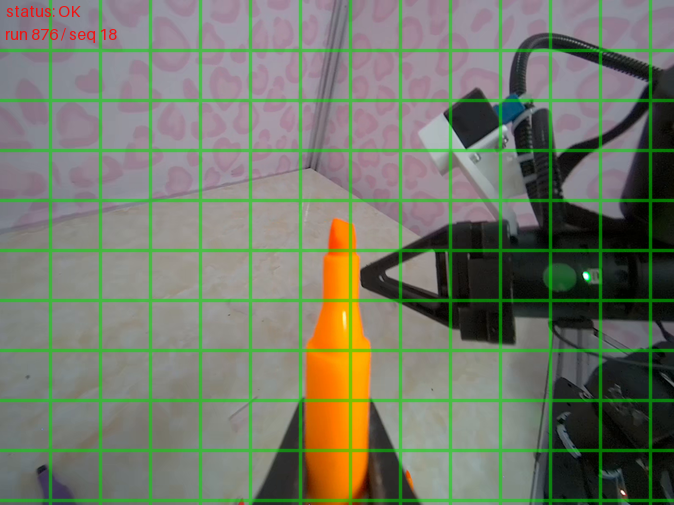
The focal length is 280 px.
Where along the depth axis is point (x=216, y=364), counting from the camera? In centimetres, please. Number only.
33.8
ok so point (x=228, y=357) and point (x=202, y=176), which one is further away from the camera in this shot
point (x=202, y=176)
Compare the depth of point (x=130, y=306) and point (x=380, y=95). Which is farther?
point (x=380, y=95)
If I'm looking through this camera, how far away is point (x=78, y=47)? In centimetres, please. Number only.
40.1
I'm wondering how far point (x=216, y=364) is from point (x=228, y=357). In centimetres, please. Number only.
1.5
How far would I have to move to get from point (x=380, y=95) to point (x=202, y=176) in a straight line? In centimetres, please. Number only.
47.6
